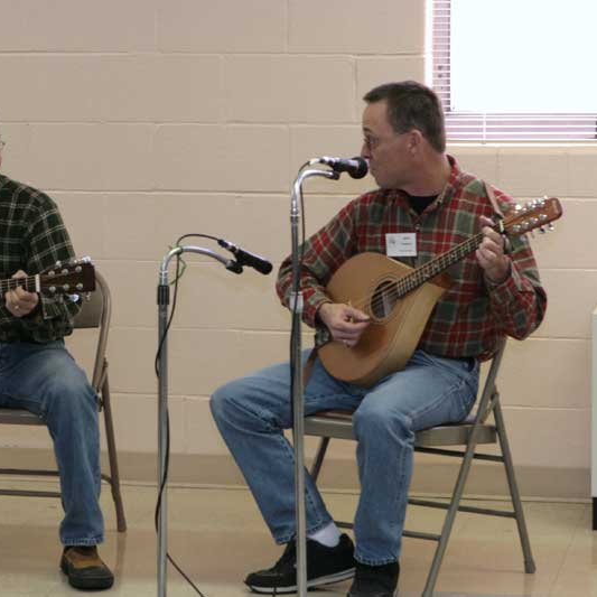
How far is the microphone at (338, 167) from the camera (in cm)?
431.5
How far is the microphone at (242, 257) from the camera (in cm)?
429.9
